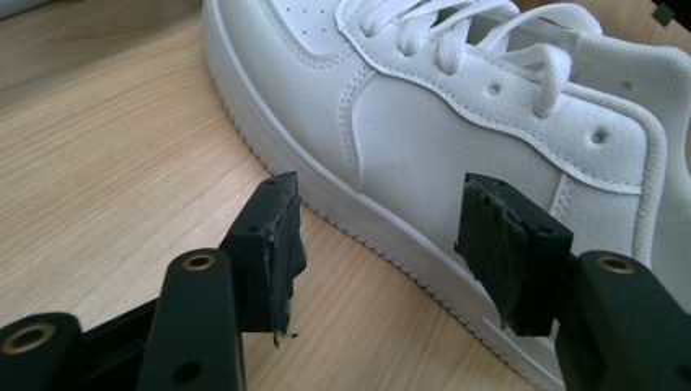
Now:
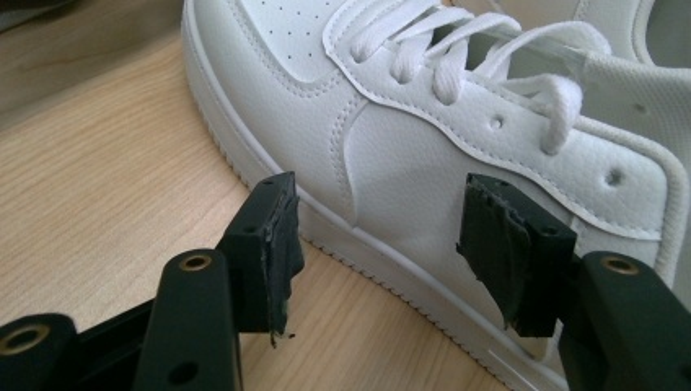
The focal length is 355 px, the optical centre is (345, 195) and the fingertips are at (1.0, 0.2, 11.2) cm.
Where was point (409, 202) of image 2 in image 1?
[412, 168]
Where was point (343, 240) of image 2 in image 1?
[347, 208]
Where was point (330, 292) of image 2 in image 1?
[334, 260]
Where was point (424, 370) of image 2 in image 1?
[422, 337]
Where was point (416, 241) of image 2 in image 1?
[417, 206]
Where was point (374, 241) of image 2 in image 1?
[377, 208]
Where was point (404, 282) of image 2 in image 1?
[405, 251]
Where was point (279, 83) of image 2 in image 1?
[294, 56]
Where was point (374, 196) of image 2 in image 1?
[378, 162]
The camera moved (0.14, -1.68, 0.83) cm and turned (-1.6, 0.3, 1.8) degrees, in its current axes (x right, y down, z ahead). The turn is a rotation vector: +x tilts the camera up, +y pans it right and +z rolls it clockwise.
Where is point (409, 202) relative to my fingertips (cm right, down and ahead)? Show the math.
In image 1: (412, 168)
Lens distortion: small
With the camera's turn undone = (412, 168) rotated by (1.6, -0.3, -1.8) degrees = (409, 156)
Parallax in y = 156 - 202 = -46 px
Pixels from centre = 156 - 195 = -39 px
Depth = (focal length * move down - pixels from centre * move ahead) / parallax = (355 * (-1.68) - (-39) * 0.83) / (-46) = (-596.4 - (-32.37)) / (-46) = -564.03 / (-46) = 12.3 cm
Right of the camera = (x - centre x) * depth / focal length = (409 - 345) * 12.3 / 355 = 2.2 cm
Down from the camera = (y - centre y) * depth / focal length = (202 - 195) * 12.3 / 355 = 0.2 cm
From the fingertips = (right, down, depth) - fingertips = (2.2, 0.2, 12.3) - (1.0, 0.2, 11.2) = (1.2, 0.0, 1.1) cm
Would closing now pinch that exact spot? maybe
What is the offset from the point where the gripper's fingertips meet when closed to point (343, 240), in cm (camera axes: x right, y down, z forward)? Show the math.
In image 1: (347, 208)
Lens distortion: small
With the camera's turn undone = (347, 208) rotated by (1.6, -0.3, -1.8) degrees = (345, 198)
Parallax in y = 198 - 240 = -42 px
Pixels from centre = 198 - 195 = 3 px
Depth = (focal length * move down - pixels from centre * move ahead) / parallax = (355 * (-1.68) - 3 * 0.83) / (-42) = (-596.4 - 2.49) / (-42) = -598.89 / (-42) = 14.3 cm
Right of the camera = (x - centre x) * depth / focal length = (343 - 345) * 14.3 / 355 = -0.1 cm
Down from the camera = (y - centre y) * depth / focal length = (240 - 195) * 14.3 / 355 = 1.8 cm
From the fingertips = (right, down, depth) - fingertips = (-0.1, 1.8, 14.3) - (1.0, 0.2, 11.2) = (-1.1, 1.6, 3.1) cm
Would closing now pinch that exact spot? no
